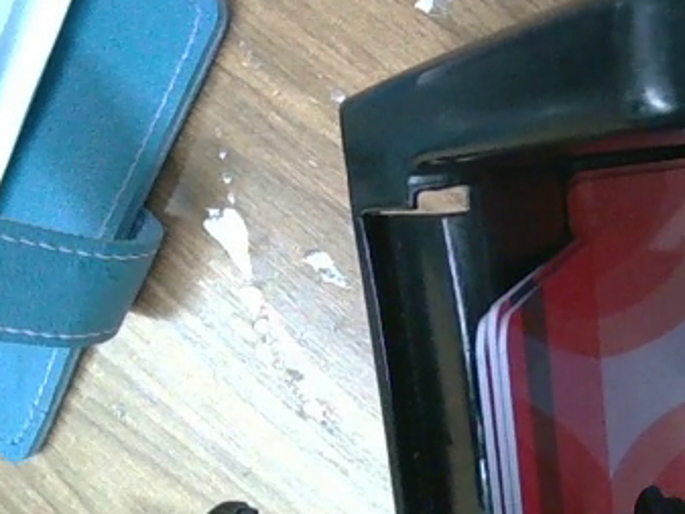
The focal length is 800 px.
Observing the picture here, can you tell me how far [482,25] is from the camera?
0.413ft

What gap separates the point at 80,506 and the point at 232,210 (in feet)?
0.24

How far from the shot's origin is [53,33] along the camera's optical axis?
147mm

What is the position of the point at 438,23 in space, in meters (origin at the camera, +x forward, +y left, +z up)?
(0.129, -0.016, 0.038)

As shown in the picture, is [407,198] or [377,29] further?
[377,29]

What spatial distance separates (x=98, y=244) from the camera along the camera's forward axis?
13.8 cm

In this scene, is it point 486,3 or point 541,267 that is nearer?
point 541,267

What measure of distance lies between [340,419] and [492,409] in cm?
6.9

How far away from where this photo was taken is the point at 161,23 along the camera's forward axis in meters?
0.14

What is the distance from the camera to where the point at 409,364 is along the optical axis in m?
0.10

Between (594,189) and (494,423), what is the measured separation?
46 mm

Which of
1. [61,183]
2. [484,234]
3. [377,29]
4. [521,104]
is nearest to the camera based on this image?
[521,104]

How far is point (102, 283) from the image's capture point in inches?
5.54

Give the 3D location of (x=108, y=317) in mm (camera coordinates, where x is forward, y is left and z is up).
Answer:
(146, 41, -11)

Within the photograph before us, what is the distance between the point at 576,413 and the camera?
0.11 metres

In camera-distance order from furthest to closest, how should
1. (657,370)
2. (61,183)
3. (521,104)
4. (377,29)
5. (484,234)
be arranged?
(61,183), (377,29), (657,370), (484,234), (521,104)

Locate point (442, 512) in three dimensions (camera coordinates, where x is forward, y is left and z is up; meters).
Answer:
(0.096, -0.012, -0.031)

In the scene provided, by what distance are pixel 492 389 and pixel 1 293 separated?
3.43 inches

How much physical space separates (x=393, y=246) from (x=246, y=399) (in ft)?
0.23

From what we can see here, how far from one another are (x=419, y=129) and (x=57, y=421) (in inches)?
4.83

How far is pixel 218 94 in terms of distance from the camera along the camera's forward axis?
0.15m

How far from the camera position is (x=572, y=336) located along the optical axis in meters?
0.11

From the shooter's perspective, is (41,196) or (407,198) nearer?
(407,198)
